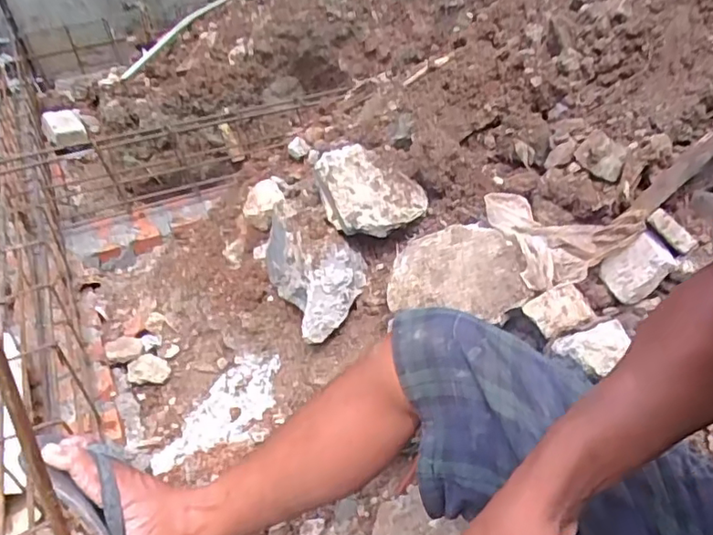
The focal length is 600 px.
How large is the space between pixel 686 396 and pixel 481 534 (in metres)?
0.173

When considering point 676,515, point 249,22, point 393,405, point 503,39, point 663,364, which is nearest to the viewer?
point 663,364

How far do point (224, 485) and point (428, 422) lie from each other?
0.264m

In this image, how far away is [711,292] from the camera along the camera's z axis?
418 millimetres

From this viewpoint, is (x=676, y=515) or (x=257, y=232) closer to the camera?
(x=676, y=515)

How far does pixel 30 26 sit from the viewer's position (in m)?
2.287

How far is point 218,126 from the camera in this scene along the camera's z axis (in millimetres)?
1571

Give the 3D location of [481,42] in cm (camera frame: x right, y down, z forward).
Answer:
(23.1, -41.6, 109.5)

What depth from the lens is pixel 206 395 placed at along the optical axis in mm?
1062

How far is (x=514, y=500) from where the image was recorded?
411 mm

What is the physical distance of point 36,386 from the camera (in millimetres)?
1057

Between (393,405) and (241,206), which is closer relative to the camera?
(393,405)

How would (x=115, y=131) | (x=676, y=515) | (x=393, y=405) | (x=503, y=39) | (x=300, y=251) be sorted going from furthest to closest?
(x=115, y=131), (x=503, y=39), (x=300, y=251), (x=393, y=405), (x=676, y=515)

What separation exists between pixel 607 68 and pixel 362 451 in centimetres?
68.2

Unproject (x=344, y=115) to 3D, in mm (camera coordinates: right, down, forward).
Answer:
(-23, -305, 1197)

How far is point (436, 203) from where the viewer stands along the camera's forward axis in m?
0.943

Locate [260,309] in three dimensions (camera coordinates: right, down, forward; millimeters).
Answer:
(-165, 73, 1033)

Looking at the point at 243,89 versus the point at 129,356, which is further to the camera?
the point at 243,89

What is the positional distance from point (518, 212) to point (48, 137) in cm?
158.8

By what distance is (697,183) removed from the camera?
0.760 metres

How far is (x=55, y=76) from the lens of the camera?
237.9cm

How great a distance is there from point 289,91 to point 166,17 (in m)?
1.194

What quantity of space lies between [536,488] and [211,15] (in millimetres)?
1747
